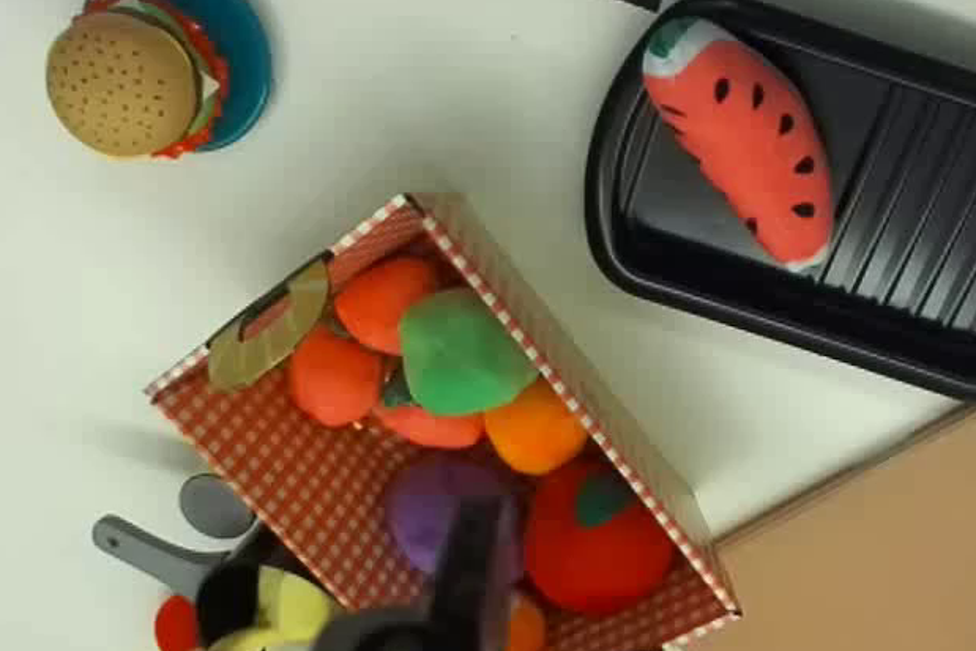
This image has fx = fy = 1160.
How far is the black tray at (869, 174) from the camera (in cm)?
56.0
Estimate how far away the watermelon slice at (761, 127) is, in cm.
51.5
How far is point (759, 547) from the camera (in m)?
0.665
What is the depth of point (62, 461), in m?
0.719
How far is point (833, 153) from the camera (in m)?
0.554
